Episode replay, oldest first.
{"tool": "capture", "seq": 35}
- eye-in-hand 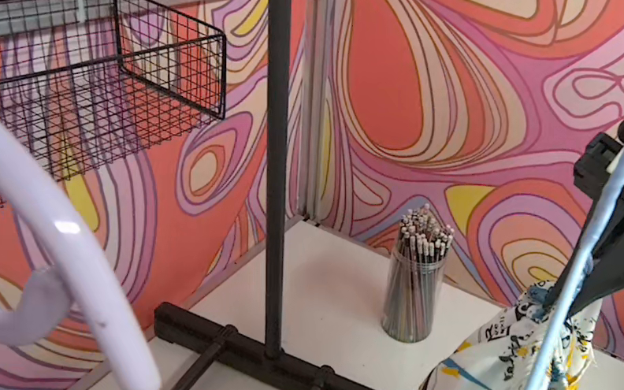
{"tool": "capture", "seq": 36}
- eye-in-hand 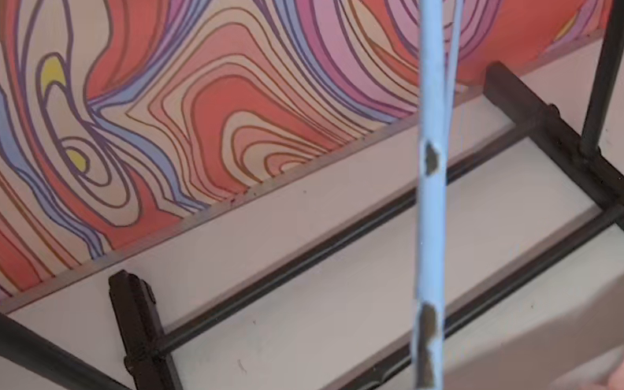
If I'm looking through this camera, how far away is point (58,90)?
602 mm

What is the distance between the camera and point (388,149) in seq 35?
978 mm

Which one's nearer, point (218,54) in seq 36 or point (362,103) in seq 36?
Point (218,54) in seq 36

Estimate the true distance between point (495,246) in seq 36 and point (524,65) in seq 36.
313 mm

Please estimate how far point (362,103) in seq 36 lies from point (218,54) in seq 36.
206 mm

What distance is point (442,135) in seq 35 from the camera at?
900 mm

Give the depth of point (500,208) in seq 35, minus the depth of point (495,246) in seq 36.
286 mm

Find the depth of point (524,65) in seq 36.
767 mm

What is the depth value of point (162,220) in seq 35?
825 mm

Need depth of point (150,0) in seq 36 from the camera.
572 mm

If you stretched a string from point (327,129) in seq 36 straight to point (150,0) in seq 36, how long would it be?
268 mm

